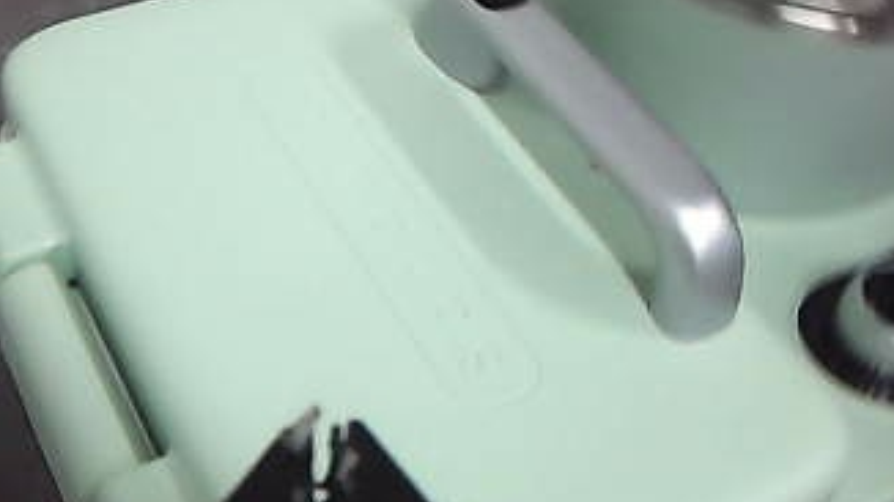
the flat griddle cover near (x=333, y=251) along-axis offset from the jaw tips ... 225 millimetres.
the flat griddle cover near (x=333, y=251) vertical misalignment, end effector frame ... 79 millimetres down.
